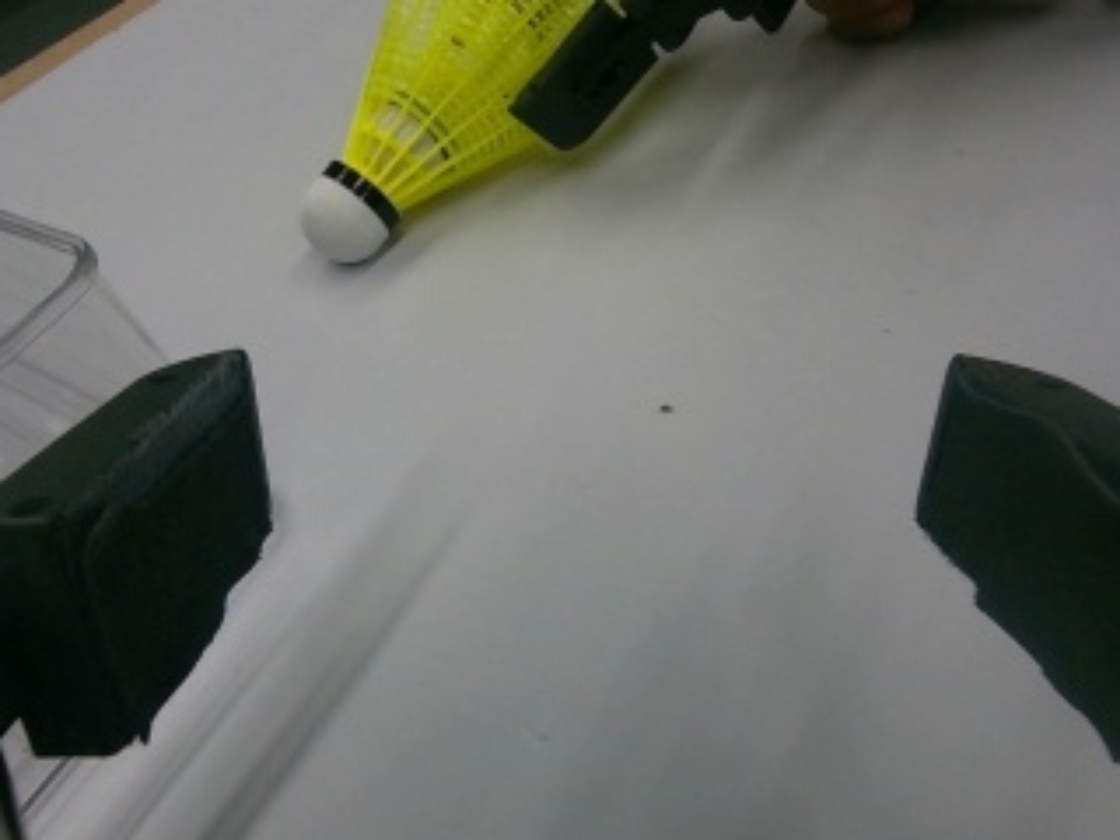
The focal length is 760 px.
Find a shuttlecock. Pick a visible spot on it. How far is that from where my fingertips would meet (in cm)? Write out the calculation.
Where the fingertips would meet: pixel (607, 433), depth ≈ 11.2 cm
Shuttlecock: pixel (463, 50), depth ≈ 22.8 cm
Forward = object depth - fingertip depth = 22.8 - 11.2 = 11.6 cm
Right of the fingertips ≈ -3.3 cm
Down from the fingertips ≈ -11.3 cm
Total distance = sqrt(forward^2 + right^2 + down^2) = sqrt(11.6^2 + (-3.3)^2 + (-11.3)^2) = 16.5 cm
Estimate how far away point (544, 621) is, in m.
0.154
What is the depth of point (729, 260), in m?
0.209
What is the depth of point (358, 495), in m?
0.183
